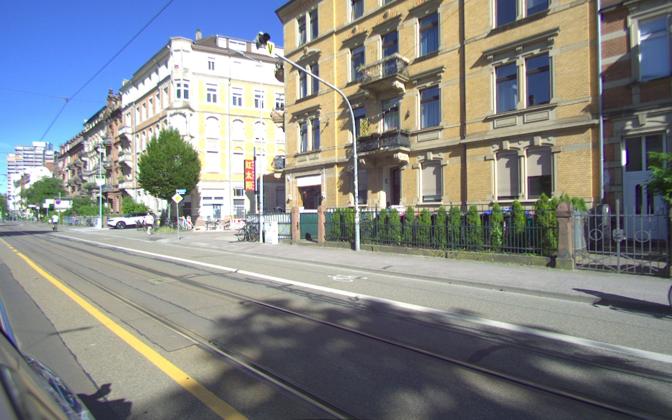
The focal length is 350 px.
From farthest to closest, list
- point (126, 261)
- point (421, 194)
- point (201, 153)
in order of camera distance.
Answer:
point (201, 153), point (421, 194), point (126, 261)

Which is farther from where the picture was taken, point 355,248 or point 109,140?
point 109,140

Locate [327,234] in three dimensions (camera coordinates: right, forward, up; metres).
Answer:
(-0.14, 13.93, -1.00)

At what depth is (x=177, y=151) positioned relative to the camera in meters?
32.4

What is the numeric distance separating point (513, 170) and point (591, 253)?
24.6 feet

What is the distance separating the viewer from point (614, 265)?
872 centimetres

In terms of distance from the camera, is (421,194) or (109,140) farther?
(109,140)

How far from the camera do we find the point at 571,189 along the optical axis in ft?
43.1

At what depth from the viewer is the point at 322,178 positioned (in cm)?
2239

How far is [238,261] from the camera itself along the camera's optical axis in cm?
1191

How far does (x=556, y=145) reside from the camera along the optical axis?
44.1 feet

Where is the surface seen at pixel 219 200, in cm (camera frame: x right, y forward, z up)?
(-1288, 4044, 91)

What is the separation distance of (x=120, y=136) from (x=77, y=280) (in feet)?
163

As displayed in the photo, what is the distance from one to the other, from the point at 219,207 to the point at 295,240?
27692 mm

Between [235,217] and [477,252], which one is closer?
[477,252]

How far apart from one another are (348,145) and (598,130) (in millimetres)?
12099

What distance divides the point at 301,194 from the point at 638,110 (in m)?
17.9

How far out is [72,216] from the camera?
53.8 meters

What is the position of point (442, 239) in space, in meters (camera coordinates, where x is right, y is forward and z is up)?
(3.50, 10.92, -0.94)

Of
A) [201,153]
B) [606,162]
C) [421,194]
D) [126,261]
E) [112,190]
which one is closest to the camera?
[126,261]

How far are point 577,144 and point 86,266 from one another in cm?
1736

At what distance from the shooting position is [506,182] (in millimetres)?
14943

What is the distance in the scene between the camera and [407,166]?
18233 millimetres
